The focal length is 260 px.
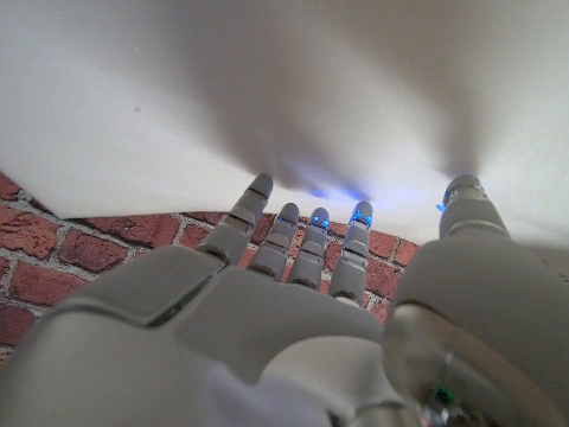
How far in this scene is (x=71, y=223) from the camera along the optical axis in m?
0.451

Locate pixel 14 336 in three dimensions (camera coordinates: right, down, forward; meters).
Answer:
(-0.406, 0.176, 0.474)

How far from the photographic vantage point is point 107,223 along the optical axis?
1.493 ft

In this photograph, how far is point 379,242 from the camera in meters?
0.493

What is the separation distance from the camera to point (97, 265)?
46.4cm

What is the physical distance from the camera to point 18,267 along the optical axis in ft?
1.495

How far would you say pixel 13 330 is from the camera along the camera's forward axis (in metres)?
0.472

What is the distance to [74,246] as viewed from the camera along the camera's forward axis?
45.6cm

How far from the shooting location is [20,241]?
449 mm

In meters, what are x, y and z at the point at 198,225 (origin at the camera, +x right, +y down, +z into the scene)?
(-0.137, 0.020, 0.466)

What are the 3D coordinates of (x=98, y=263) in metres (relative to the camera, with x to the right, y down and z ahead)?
(-0.283, 0.074, 0.464)

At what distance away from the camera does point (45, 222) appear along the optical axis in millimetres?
447
